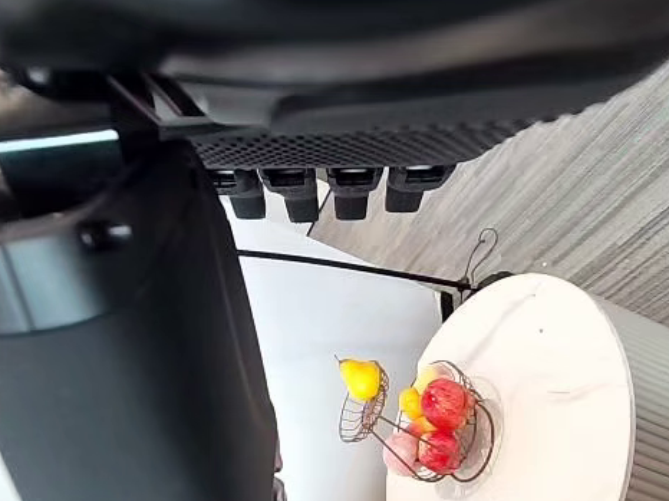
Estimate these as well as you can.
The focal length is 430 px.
Operator: i need the depth for the surface at (556,233)
In cm, please. Use a full sentence.
Robot: The camera is separated from the surface at (556,233) by 122.2 cm.
Operator: From this vantage point, how far off is the surface at (184,112) (cm)? Use a full sentence.
Robot: In camera coordinates, the surface at (184,112) has a depth of 6.1 cm.
Operator: Which of the surface at (187,98) and the surface at (603,477) is the camera farther from? Use a full sentence.
Robot: Measured from the camera, the farther of the surface at (187,98) and the surface at (603,477) is the surface at (603,477).
Operator: how far between the surface at (508,236) and the surface at (187,98)
In cm, please. Use a full sentence.
Robot: As the crow flies, the surface at (508,236) to the surface at (187,98) is 143.4 cm.
Operator: Along the viewing direction, how far away is the surface at (508,236) (cm)? Use a full sentence.
Robot: By my estimate, the surface at (508,236) is 138.0 cm from the camera.
Operator: What's the distance between the surface at (184,112) and the surface at (648,286) (cm)? Use a full sentence.
Robot: distance from the surface at (184,112) to the surface at (648,286) is roughly 112.5 cm
